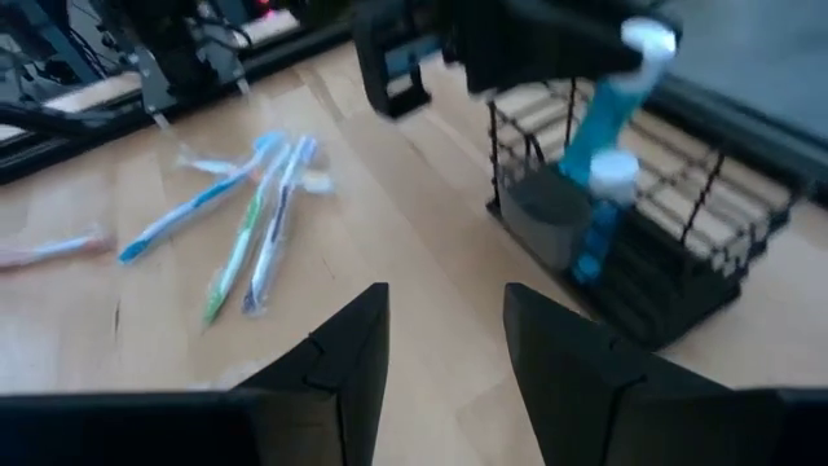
Input: Reading the image from its top edge downward, does the white-capped teal tube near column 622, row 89 come before the white cap near column 613, row 167?
[1] no [2] yes
Output: [2] yes
Input: Using the usual image convention with the origin at the top-left corner, which has a smaller row index: the white-capped teal tube or the white cap near column 613, row 167?
[1] the white cap [2] the white-capped teal tube
Output: [2] the white-capped teal tube
